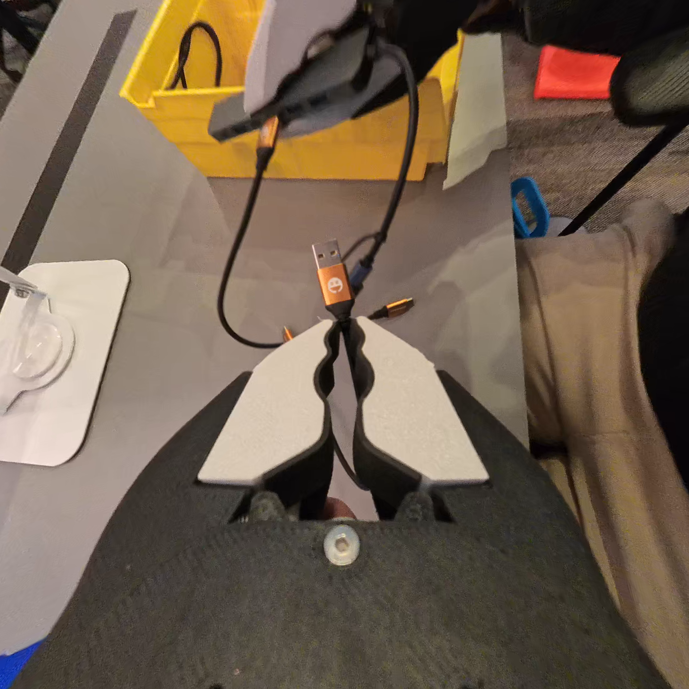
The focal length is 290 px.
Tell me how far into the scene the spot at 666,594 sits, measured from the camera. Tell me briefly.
Roughly 0.187 metres.
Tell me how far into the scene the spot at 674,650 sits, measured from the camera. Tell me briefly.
Roughly 0.178 metres.
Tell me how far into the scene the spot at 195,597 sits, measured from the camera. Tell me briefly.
Roughly 0.043 metres.
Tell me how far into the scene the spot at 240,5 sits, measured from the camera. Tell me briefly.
Roughly 0.339 metres.
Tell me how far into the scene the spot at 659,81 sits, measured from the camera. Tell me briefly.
Roughly 0.211 metres.
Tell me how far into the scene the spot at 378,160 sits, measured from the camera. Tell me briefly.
Roughly 0.286 metres.
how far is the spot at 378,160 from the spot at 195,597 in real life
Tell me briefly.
approx 0.332 metres
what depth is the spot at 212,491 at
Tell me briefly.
About 0.061 metres.
